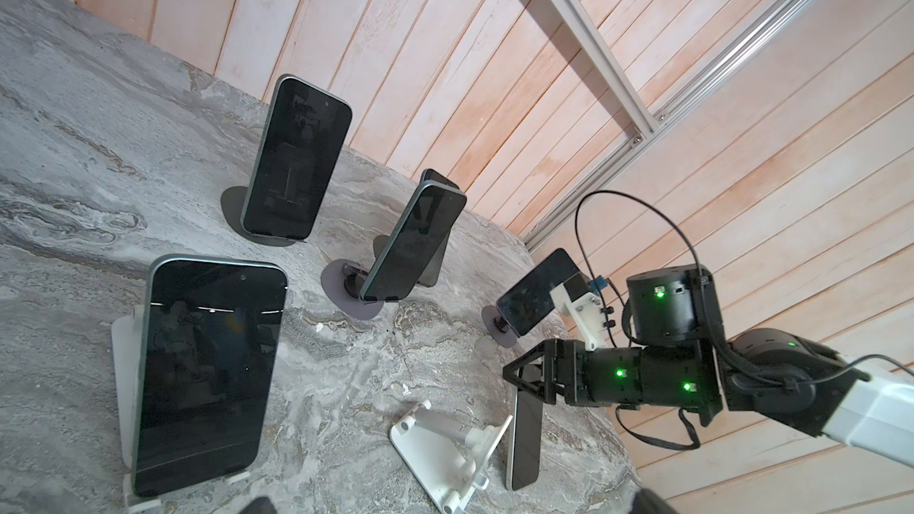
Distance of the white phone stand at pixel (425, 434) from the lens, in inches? 15 in.
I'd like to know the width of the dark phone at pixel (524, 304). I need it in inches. 3 in.
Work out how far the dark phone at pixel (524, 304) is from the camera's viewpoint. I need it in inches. 23 in.
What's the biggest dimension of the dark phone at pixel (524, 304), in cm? 15 cm.
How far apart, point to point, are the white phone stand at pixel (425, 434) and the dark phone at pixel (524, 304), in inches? 11 in.
